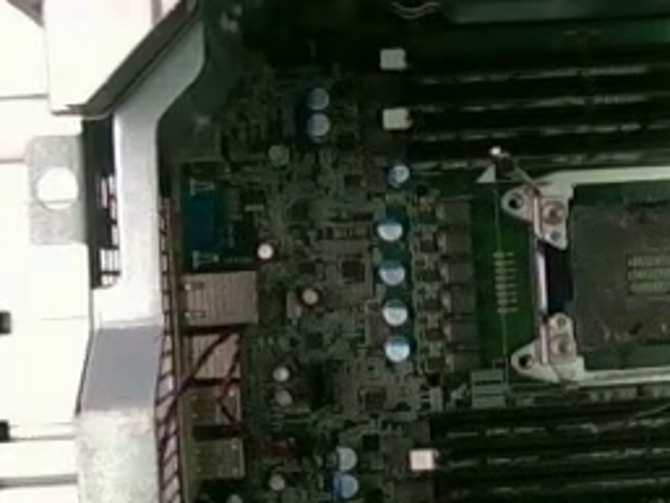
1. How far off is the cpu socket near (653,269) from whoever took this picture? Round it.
36 cm
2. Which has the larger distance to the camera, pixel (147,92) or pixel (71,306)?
pixel (71,306)
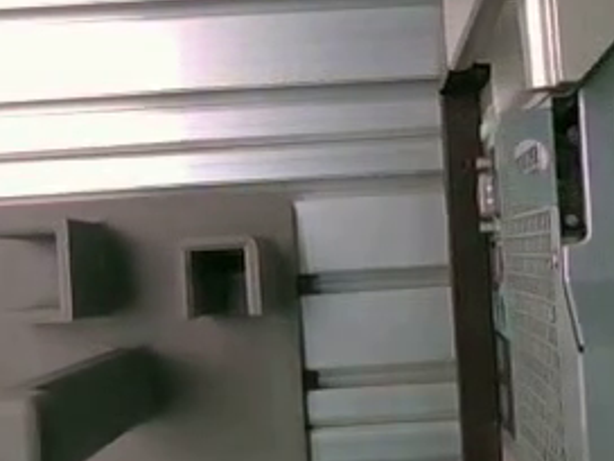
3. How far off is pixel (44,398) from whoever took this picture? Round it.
24 cm
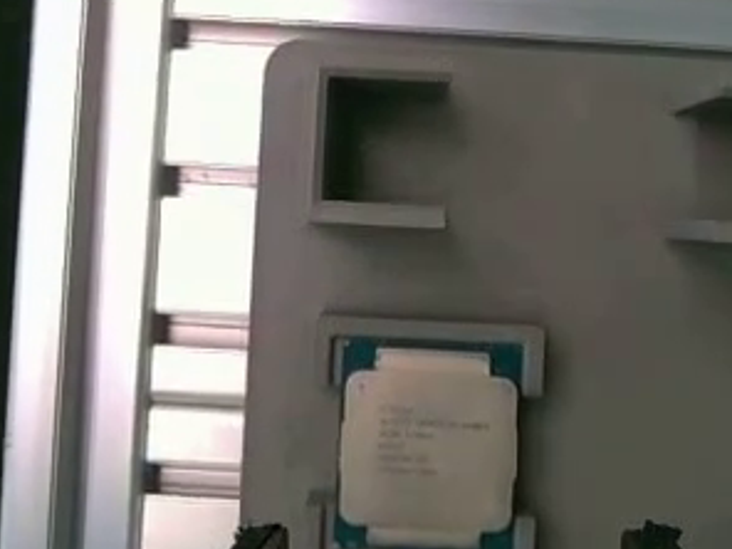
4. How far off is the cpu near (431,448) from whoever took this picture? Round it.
25 cm
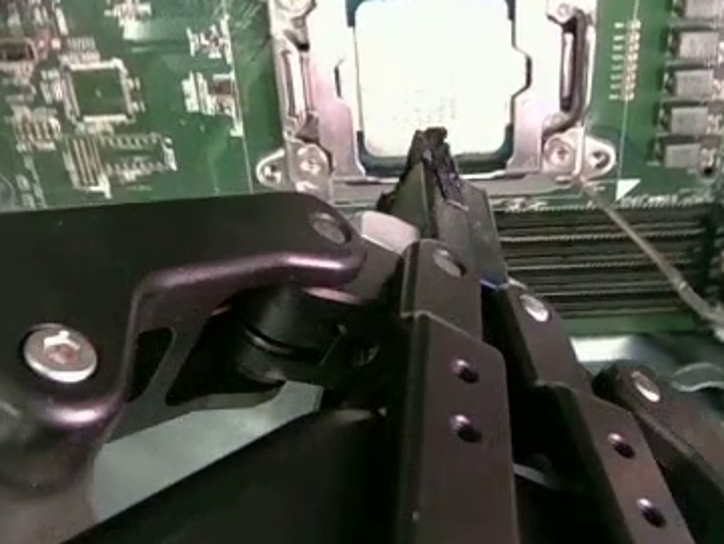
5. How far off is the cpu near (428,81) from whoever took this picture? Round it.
21 cm
